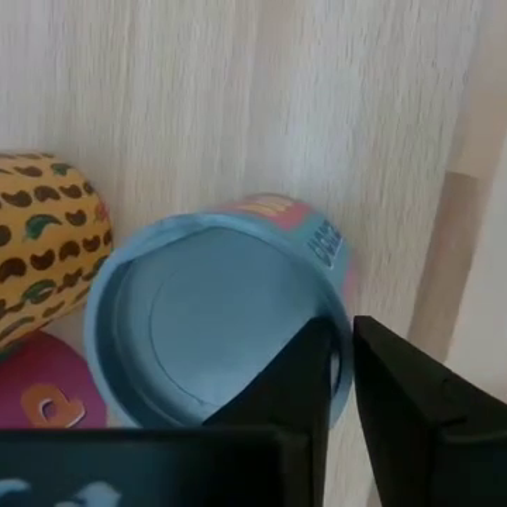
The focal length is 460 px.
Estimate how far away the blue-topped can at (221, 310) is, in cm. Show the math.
Actual size: about 6.2 cm
Edge pixels: (85, 314), (344, 307)
Size in pixels = sqrt((344 - 85)^2 + (314 - 307)^2) = 259 px
Depth = focal length * actual size / size in pixels = 460 * 6.2 / 259 = 11.0 cm
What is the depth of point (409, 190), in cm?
14.7
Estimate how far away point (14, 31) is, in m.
0.15
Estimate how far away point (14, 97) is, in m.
0.16
